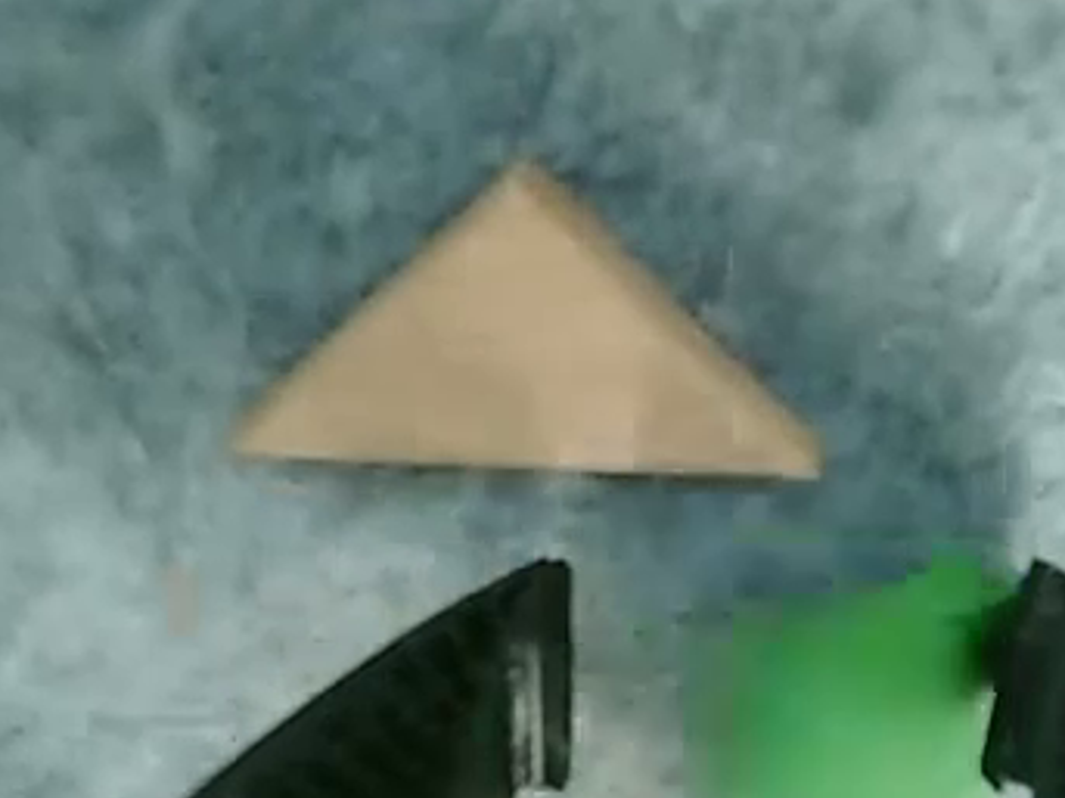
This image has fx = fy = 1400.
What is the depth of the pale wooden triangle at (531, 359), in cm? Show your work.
Physical size ≈ 2.4 cm
Opposite edges: (527, 468), (539, 173)
Apparent size = √((539 − 527)² + (468 − 173)²) = 295 px
Distance from the camera = focal length × physical size / apparent size = 1400 × 2.4 / 295 = 11.4 cm
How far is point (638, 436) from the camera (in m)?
0.111
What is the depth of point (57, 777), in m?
0.137
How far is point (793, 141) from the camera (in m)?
0.110
